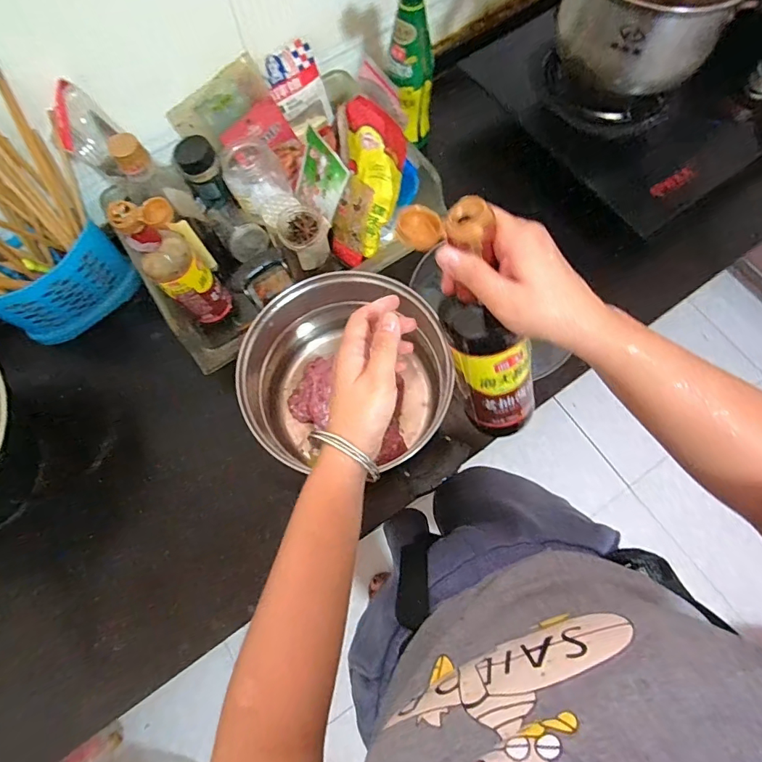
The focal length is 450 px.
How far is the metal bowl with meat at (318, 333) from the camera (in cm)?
58.8
